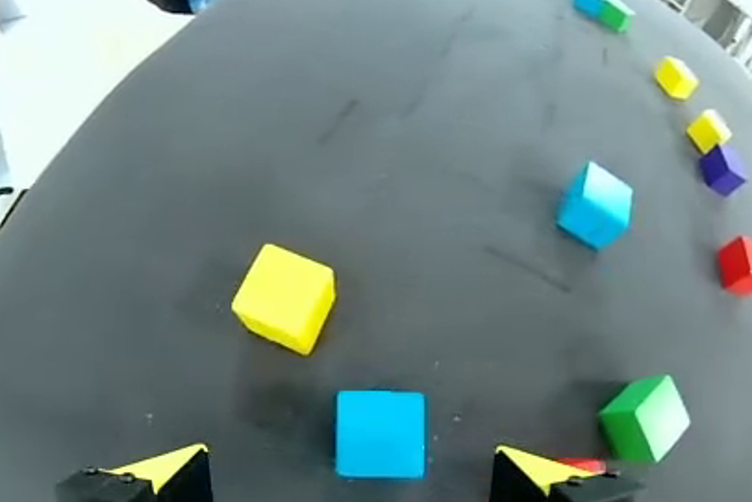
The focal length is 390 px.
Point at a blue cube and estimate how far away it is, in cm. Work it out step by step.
Pixel: (382, 432)
Edges: (336, 435), (426, 435)
Size in pixels = 426 - 336 = 90 px
Actual size ~ 3.1 cm
Depth = focal length * actual size / size in pixels = 390 * 3.1 / 90 = 13.4 cm
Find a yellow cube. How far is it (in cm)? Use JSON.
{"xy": [284, 297], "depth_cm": 14.3}
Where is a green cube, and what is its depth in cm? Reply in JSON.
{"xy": [645, 417], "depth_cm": 12.8}
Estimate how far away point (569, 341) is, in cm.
16.8
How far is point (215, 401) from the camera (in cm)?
16.0
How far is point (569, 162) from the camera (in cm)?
20.2
